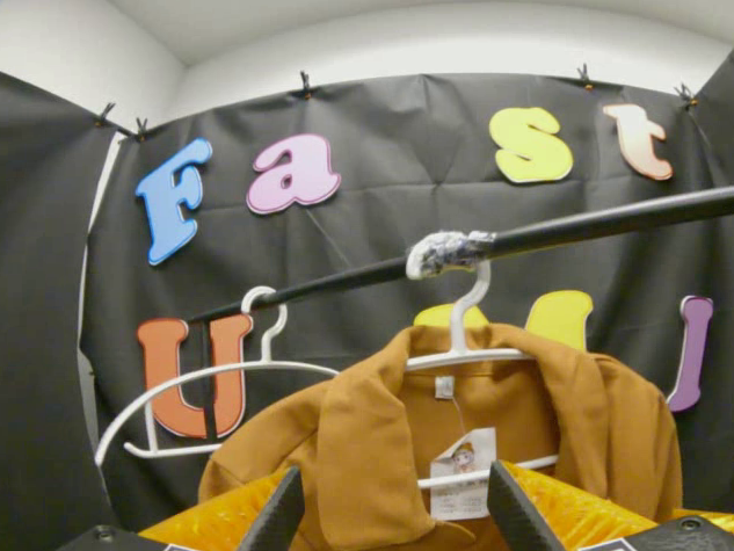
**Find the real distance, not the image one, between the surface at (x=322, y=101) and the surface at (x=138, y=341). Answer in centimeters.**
79.3 centimeters

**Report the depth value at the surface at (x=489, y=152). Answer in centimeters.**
72.4 centimeters

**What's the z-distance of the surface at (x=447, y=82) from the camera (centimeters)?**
79.6 centimeters

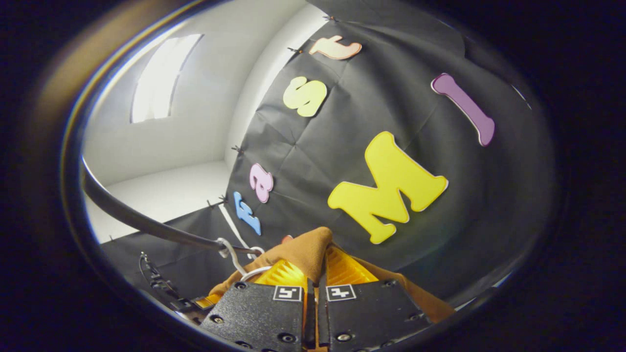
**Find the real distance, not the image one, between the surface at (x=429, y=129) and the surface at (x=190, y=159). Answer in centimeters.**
246.7 centimeters

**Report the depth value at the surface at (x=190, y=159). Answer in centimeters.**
167.9 centimeters

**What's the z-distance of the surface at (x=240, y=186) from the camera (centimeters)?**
100.8 centimeters

